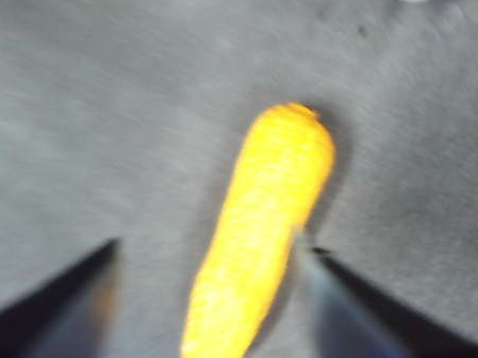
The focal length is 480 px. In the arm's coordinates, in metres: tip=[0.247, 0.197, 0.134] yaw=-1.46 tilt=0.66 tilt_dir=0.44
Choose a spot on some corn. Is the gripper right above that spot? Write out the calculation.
Corn: at (259, 236)
Spot straight below the gripper: (256, 262)
Error right in the image ≈ 0.001 m
Error up in the image ≈ 0.012 m
Image right, in the arm's axes = (cos(yaw), sin(yaw)) = (cos(-1.46), sin(-1.46)) = (0.111, -0.994)
Image up, in the arm's axes = (-sin(yaw), cos(yaw)) = (0.994, 0.111)
Move = error right * image right + error up * image up = 0.001 * (0.111, -0.994) + 0.012 * (0.994, 0.111) = (0.012, 0.000) m
Target = tip + move = (0.247, 0.197) + (0.012, 0.000) = (0.259, 0.197) m
Length of the move = sqrt(0.012^2 + 0.000^2) = 0.012 m
Lined up (within 0.02 m)? 0.012 < 0.02, so yes
